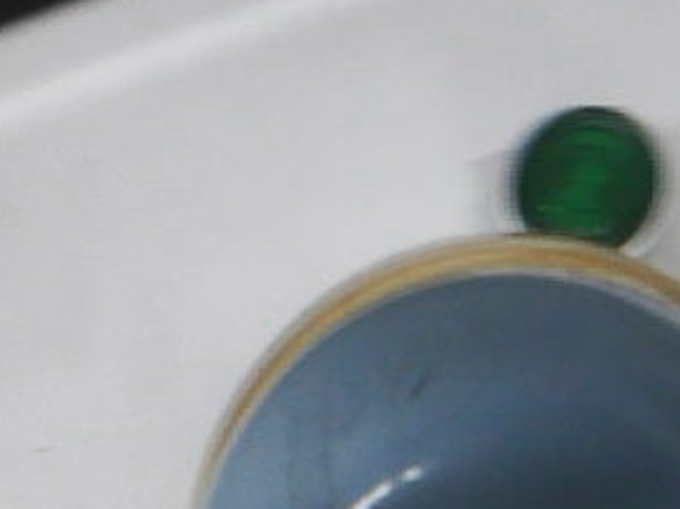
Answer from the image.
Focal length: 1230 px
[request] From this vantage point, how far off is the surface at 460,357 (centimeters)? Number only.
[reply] 9.4
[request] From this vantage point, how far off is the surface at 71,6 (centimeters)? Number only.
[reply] 29.0
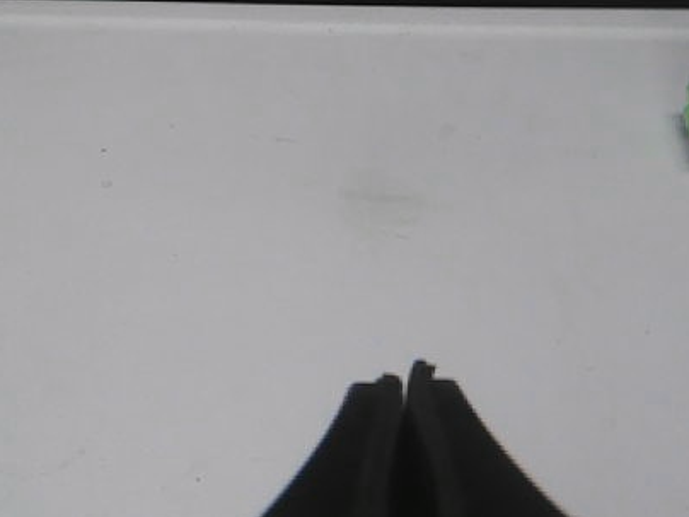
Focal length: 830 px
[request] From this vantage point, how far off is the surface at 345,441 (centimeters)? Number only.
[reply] 10.3
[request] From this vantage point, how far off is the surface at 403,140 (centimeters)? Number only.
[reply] 40.7
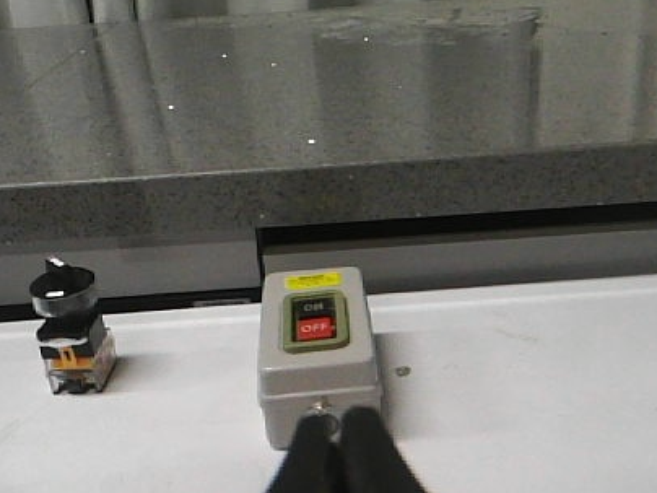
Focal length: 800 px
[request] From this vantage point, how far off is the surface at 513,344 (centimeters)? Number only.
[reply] 47.2
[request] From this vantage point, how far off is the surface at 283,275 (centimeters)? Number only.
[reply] 46.2
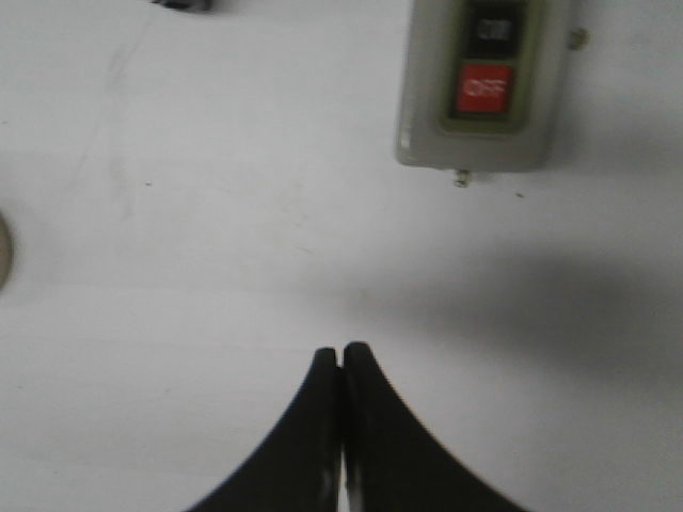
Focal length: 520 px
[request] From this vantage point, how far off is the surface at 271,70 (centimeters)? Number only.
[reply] 25.8
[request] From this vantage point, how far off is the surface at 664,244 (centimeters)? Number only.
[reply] 25.7
